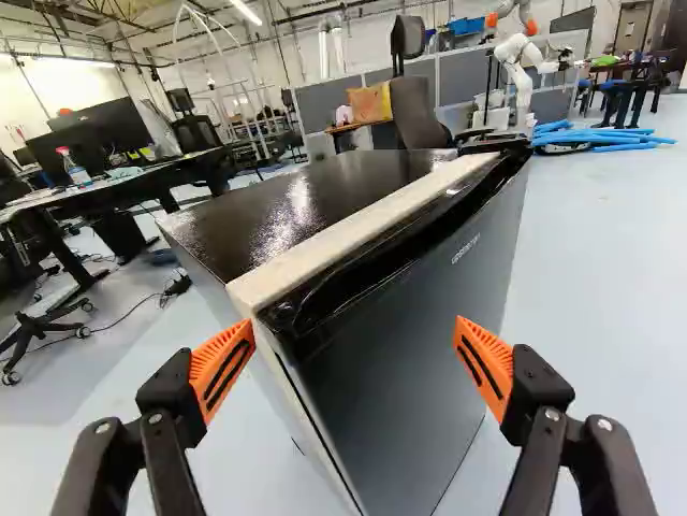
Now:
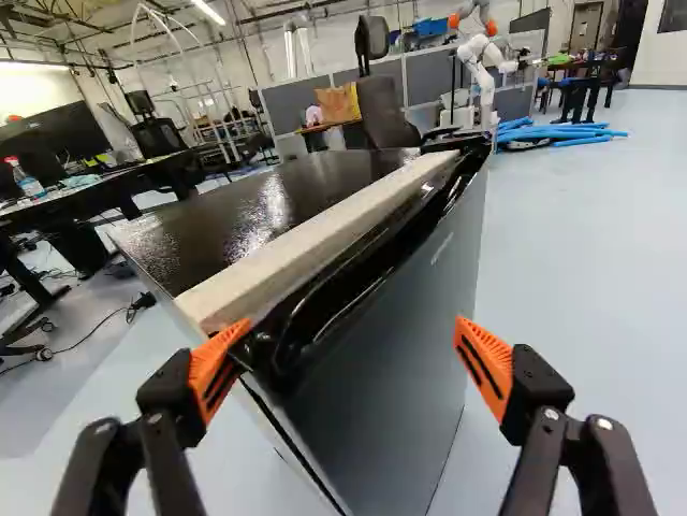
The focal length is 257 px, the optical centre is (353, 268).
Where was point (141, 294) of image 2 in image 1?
[173, 281]
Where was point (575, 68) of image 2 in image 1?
[620, 70]
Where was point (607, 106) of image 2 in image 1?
[653, 111]
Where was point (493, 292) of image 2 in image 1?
[521, 301]
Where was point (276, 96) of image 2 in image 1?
[308, 95]
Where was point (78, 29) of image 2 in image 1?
[125, 28]
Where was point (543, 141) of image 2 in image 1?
[583, 145]
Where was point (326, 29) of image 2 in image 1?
[360, 29]
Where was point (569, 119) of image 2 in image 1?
[611, 124]
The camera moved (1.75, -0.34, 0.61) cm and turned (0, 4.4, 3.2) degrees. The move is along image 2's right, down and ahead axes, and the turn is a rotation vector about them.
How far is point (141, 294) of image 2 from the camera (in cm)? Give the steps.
Match in image 1: (173, 281)
Lens distortion: small
Without the rotation = (173, 281) rotated by (0, -4.4, -3.2) degrees = (143, 293)
Shift in x = 143 - 141 = 2 px, too small to triangulate
Depth ≈ 185.8 cm
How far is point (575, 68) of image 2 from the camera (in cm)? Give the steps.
Match in image 1: (620, 70)
Lens distortion: too large to triangulate
Depth ≈ 443.8 cm
